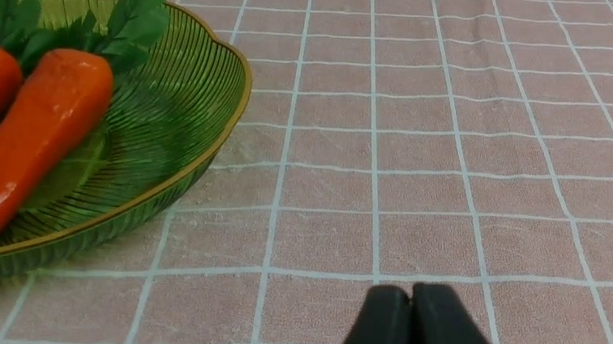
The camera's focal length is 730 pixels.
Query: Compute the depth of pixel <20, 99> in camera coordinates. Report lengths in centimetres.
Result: 36.5 cm
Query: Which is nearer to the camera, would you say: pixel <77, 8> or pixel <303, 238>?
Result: pixel <303, 238>
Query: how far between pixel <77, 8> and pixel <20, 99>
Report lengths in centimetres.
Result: 10.7 cm
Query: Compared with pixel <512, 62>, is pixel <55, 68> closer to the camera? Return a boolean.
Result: true
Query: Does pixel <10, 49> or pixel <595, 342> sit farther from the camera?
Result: pixel <10, 49>
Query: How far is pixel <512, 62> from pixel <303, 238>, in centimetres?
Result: 23.1 cm
